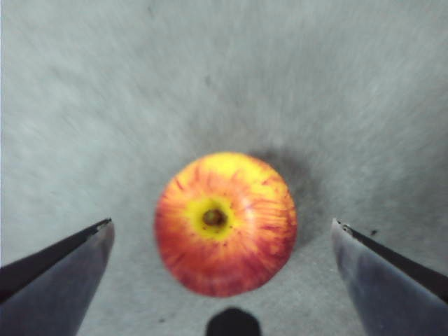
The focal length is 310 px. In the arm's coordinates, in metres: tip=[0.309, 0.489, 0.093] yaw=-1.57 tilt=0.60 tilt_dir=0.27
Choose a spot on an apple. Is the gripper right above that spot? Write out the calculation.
Apple: at (225, 222)
Going straight down, the gripper lands at: (230, 228)
Gap right in the picture ≈ -0.003 m
Gap up in the picture ≈ 0.003 m
Picture right, in the arm's axes = (cos(yaw), sin(yaw)) = (cos(-1.57), sin(-1.57)) = (0.001, -1.000)
Picture up, in the arm's axes = (-sin(yaw), cos(yaw)) = (1.000, 0.001)
Move = gap right * picture right + gap up * picture up = -0.003 * (0.001, -1.000) + 0.003 * (1.000, 0.001) = (0.003, 0.003) m
New position = tip + move = (0.309, 0.489) + (0.003, 0.003) = (0.312, 0.492) m
Length of the move = sqrt(0.003^2 + 0.003^2) = 0.004 m
Lined up (within 0.02 m)? 0.004 < 0.02, so yes
